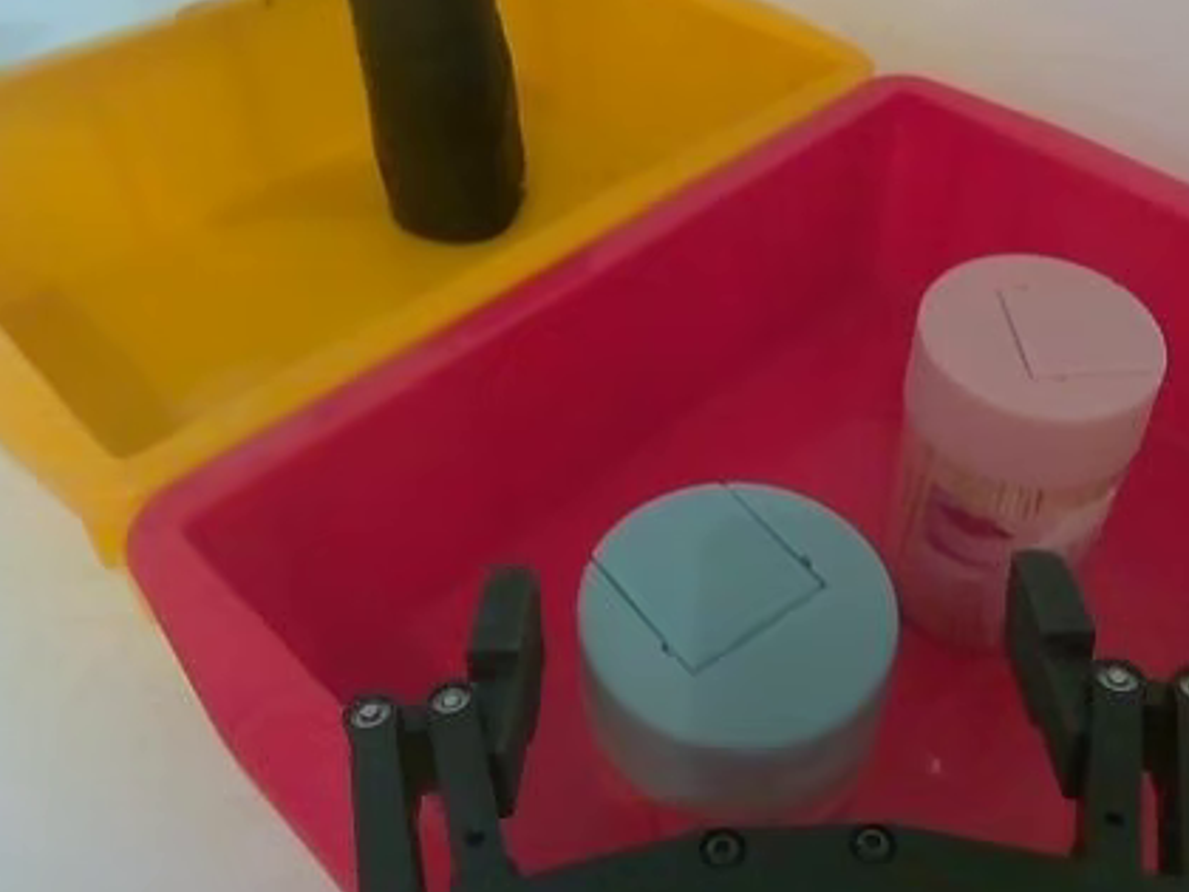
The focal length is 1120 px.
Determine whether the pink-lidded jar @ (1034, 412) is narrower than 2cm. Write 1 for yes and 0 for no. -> 0
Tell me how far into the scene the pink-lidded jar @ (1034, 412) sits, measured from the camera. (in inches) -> 8.0in
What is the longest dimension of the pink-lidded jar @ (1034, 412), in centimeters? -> 8.7cm
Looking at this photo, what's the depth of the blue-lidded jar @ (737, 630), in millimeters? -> 164mm
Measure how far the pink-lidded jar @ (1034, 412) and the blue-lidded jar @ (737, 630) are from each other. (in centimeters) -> 7.4cm
